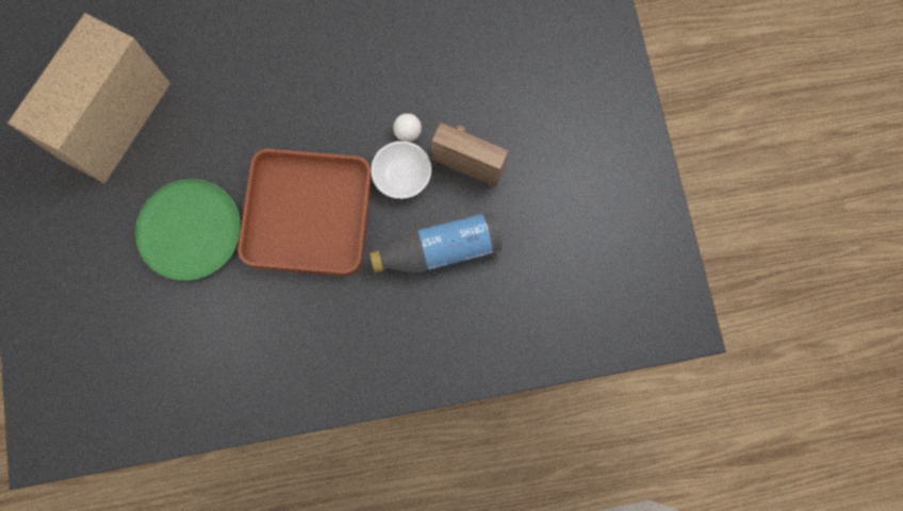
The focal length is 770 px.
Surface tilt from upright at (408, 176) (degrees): 90
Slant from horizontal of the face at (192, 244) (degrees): 0
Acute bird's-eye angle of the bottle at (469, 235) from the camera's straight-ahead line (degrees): 73
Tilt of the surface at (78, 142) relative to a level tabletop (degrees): 90
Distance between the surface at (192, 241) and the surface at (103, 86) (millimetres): 250
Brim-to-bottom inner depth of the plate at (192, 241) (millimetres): 11
